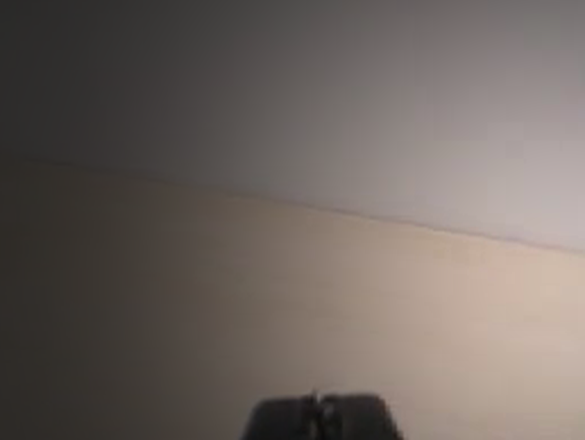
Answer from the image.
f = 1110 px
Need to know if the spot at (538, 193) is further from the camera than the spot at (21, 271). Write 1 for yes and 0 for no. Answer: 1
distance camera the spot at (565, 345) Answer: 24.1 inches
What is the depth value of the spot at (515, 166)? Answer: 27.6 inches
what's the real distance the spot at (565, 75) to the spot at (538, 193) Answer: 3.2 inches
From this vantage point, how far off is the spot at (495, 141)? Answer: 27.3 inches
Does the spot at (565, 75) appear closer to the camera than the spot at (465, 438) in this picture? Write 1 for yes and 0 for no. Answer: 0
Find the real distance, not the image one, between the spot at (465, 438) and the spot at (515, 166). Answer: 9.2 inches
